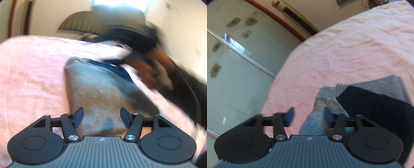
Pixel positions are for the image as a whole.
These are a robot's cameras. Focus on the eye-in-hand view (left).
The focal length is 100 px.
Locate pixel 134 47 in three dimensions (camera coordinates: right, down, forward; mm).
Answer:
(72, -86, 193)

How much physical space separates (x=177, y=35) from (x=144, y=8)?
3.305ft

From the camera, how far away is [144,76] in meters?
0.191

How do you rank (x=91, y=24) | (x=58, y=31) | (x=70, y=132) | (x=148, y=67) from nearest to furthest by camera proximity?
(x=70, y=132) → (x=148, y=67) → (x=58, y=31) → (x=91, y=24)

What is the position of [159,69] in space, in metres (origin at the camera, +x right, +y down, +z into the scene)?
(0.120, -0.035, 0.176)

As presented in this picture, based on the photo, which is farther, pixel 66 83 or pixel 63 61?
pixel 63 61

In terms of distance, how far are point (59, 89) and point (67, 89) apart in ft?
0.067

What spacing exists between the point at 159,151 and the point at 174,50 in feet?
8.307

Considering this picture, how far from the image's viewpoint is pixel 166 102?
337 mm

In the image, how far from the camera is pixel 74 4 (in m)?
0.930

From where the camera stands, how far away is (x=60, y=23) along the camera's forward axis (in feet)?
3.400

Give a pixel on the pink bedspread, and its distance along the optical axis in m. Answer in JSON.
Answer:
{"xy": [32, 77], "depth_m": 0.211}

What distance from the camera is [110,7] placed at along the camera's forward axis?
1.120m

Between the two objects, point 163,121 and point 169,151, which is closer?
point 169,151

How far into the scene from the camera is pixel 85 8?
1.027 meters

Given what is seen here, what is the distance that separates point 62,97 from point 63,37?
130.9 centimetres

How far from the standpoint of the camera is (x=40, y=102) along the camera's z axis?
0.170 meters

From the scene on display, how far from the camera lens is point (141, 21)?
4.869 ft
